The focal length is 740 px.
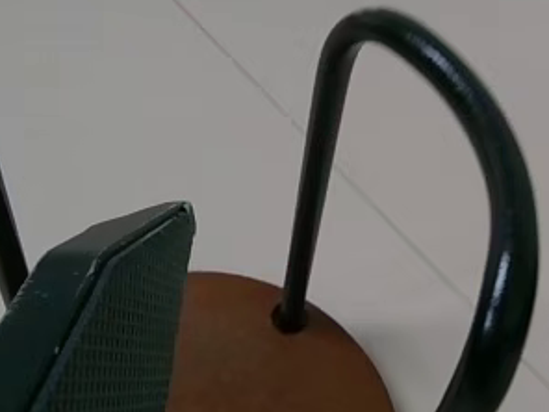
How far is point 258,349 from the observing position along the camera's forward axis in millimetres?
199

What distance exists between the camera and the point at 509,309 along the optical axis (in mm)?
84

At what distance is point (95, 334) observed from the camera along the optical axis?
0.233ft

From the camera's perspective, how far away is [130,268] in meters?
0.08

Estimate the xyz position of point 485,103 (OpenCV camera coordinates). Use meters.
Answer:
(0.027, -0.013, 0.091)

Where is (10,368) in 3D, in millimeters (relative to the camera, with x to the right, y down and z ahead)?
(-22, 13, 66)

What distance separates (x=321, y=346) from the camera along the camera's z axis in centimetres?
20.2

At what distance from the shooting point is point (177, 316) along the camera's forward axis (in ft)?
0.32

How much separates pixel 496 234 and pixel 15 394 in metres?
0.05

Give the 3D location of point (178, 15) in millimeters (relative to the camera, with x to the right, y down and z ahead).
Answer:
(-36, -73, 284)

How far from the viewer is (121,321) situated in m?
0.08

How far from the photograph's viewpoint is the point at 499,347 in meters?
0.08

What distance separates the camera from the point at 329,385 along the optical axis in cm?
19.6
